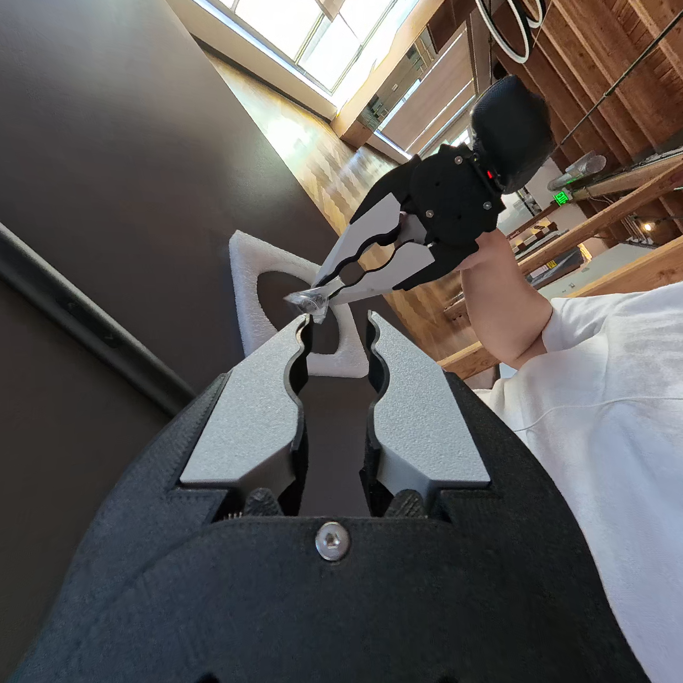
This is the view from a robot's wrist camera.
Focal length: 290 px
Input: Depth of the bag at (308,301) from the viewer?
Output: Approximately 242 mm.
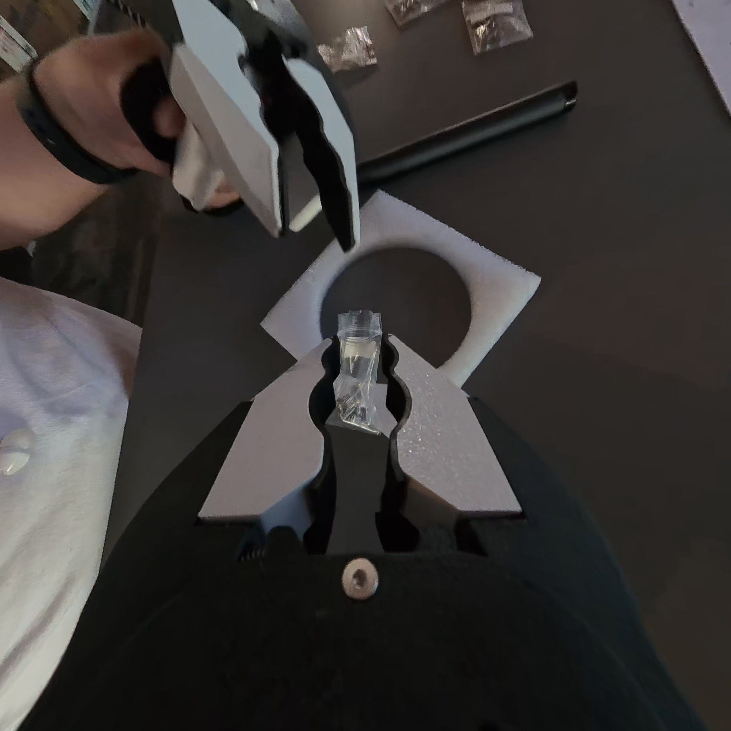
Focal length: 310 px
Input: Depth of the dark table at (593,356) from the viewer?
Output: Approximately 161 mm.
